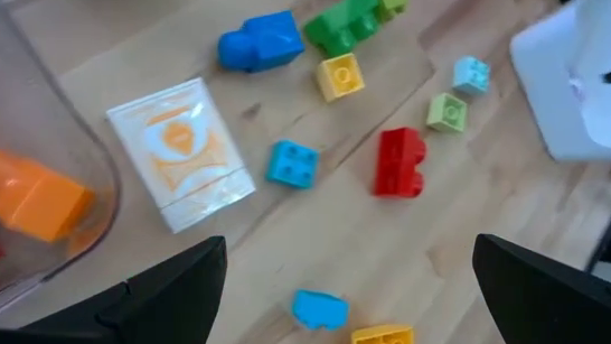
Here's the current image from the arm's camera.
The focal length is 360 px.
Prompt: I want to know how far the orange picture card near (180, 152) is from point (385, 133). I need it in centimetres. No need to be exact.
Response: I get 19 cm.

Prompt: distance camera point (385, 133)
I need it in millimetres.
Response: Depth: 344 mm.

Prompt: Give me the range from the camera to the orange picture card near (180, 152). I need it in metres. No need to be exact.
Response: 0.25 m, roughly.

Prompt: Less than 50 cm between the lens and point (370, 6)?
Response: yes

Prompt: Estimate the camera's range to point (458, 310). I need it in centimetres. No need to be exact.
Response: Its depth is about 38 cm.

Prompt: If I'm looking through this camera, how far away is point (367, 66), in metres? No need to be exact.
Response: Approximately 0.35 m.

